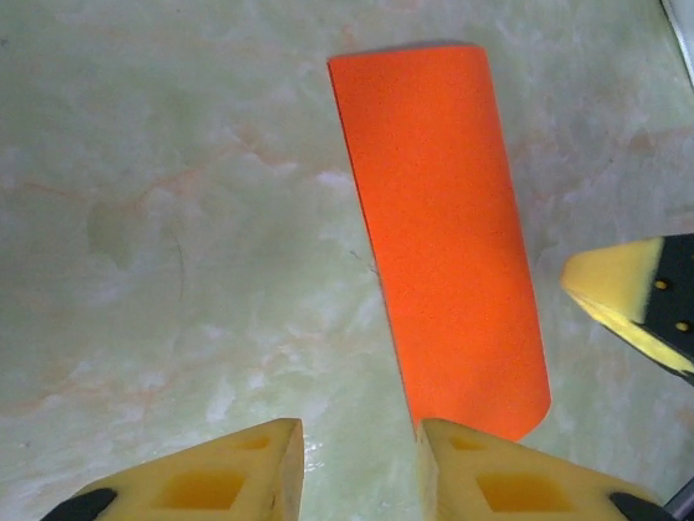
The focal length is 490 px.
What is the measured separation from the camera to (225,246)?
6.57 inches

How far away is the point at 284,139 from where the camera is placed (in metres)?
0.181

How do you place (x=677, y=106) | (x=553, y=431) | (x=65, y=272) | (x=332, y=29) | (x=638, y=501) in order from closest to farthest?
1. (x=638, y=501)
2. (x=65, y=272)
3. (x=332, y=29)
4. (x=553, y=431)
5. (x=677, y=106)

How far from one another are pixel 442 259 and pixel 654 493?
11.70 inches

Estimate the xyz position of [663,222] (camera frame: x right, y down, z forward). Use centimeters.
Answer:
(25.3, -3.0, 38.3)

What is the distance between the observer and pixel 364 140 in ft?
0.665

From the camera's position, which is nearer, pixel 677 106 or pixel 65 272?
pixel 65 272

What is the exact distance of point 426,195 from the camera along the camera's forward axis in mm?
224

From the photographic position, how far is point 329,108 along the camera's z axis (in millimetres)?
193

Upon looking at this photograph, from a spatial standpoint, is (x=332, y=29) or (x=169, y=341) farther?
(x=332, y=29)

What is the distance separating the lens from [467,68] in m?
0.241

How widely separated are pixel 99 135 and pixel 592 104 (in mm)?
300

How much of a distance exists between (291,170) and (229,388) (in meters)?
0.081

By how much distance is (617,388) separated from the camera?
33.3 cm

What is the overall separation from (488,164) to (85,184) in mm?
187

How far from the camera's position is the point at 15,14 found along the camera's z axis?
132 millimetres

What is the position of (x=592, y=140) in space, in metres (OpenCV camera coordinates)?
(0.161, -0.079, 0.316)

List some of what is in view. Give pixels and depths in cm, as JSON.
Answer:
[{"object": "narrow strip", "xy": [447, 236], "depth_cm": 23.2}]
